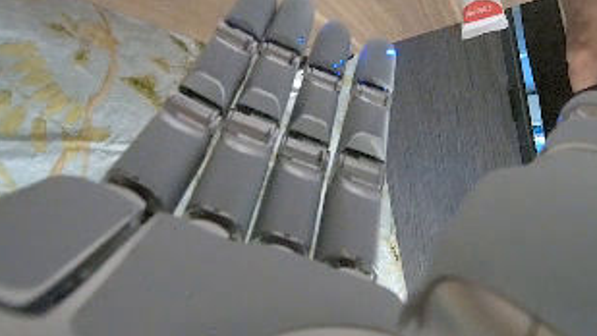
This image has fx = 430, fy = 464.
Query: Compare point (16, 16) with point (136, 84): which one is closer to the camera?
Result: Point (16, 16).
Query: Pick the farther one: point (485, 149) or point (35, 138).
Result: Point (485, 149).
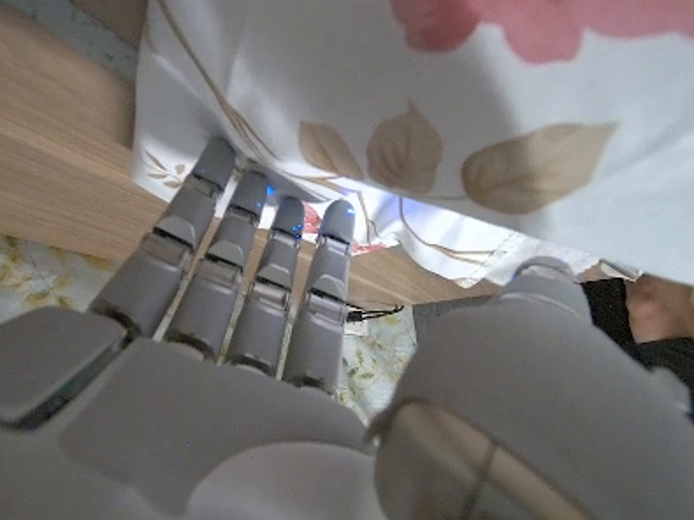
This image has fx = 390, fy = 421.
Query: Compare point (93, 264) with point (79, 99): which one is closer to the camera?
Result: Point (79, 99).
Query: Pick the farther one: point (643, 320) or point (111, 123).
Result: Point (643, 320).
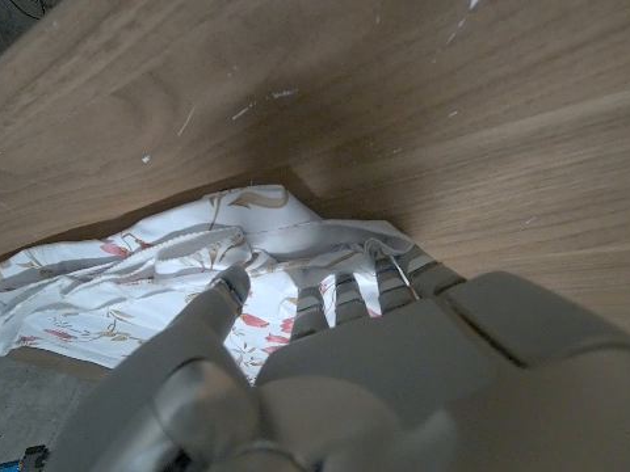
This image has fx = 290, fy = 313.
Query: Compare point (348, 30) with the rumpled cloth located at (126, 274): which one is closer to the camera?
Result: Point (348, 30).
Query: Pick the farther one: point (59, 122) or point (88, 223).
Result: Point (88, 223).
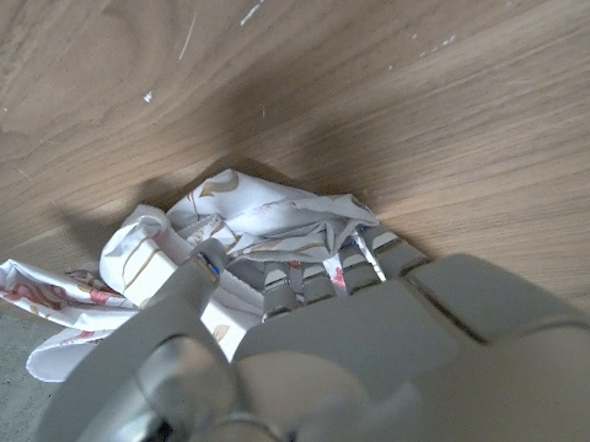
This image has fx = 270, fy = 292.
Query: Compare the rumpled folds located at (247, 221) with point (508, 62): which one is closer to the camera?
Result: Point (508, 62).
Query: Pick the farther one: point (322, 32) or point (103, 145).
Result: Point (103, 145).
